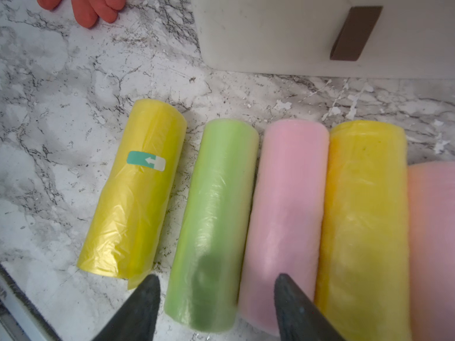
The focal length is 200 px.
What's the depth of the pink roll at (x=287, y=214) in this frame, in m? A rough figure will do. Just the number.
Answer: 0.13
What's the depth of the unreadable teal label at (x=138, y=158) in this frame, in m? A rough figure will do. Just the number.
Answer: 0.15
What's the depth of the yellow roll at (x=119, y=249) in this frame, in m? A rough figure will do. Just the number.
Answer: 0.13
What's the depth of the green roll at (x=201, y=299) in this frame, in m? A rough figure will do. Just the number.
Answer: 0.12
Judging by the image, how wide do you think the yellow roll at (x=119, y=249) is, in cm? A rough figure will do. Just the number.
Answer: 5
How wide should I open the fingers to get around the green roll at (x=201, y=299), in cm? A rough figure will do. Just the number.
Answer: 4
